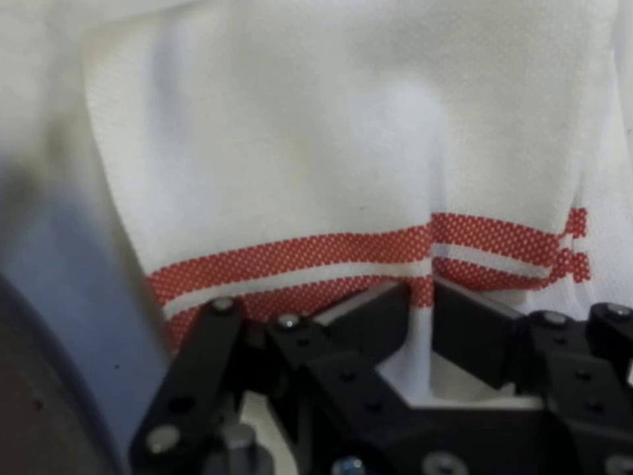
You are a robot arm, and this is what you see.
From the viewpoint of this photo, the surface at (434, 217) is 15.0 cm away.
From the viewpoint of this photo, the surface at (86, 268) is 16.2 cm away.
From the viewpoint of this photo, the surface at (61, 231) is 15.9 cm away.
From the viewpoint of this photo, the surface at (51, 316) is 16.4 cm away.
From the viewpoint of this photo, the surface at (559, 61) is 13.9 cm away.
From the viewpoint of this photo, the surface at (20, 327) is 10.6 cm away.
